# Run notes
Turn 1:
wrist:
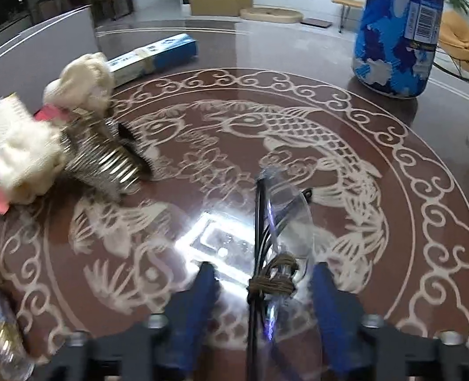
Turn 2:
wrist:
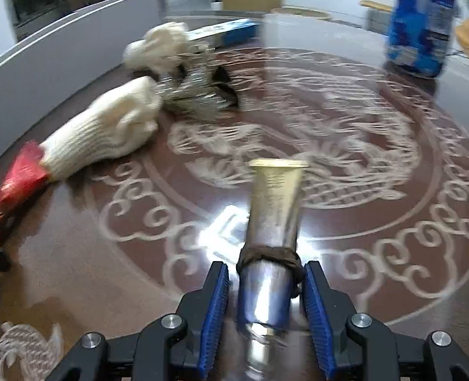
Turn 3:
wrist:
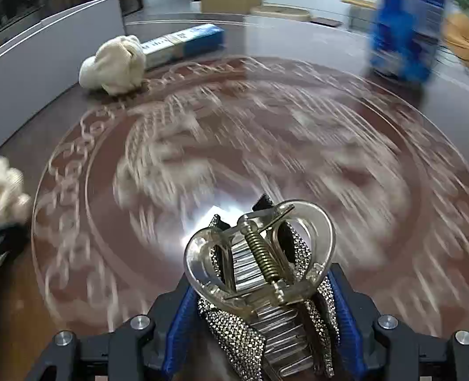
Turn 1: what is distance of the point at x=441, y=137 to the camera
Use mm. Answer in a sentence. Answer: Its depth is about 198 millimeters.
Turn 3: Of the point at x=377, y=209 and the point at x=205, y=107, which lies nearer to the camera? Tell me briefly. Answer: Should be the point at x=377, y=209.
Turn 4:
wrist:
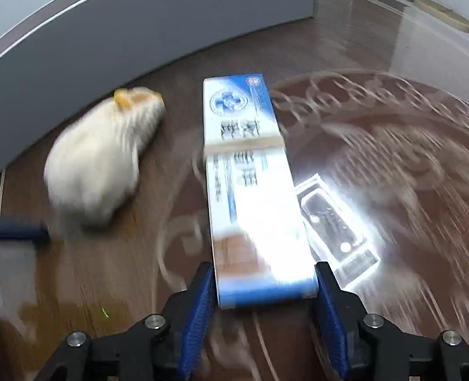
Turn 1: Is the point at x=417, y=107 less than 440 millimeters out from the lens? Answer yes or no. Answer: yes
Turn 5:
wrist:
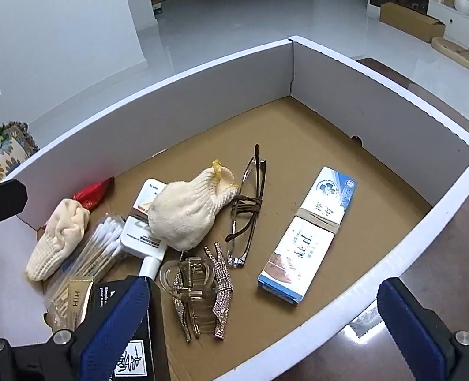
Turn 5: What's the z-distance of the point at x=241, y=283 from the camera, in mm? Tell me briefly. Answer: 257 millimeters.
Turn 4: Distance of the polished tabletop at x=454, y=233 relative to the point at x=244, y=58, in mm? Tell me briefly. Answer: Around 216 millimeters.
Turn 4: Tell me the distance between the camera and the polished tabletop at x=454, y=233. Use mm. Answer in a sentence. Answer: I'd say 116 millimeters.
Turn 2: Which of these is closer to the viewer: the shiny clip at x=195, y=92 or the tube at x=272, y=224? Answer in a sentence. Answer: It looks like the tube is nearer.
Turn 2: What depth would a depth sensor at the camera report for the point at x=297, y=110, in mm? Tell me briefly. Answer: Looks like 226 millimeters.
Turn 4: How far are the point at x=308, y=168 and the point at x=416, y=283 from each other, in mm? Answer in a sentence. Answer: My estimate is 88 millimeters.
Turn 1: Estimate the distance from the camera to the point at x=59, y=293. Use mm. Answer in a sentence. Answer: The depth is 128 millimeters.
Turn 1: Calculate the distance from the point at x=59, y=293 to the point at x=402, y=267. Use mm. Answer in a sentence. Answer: It comes to 201 millimeters.
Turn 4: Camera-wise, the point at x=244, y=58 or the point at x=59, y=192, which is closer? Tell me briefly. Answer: the point at x=59, y=192
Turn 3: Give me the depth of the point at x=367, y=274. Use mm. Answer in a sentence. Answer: It's about 117 millimeters away.
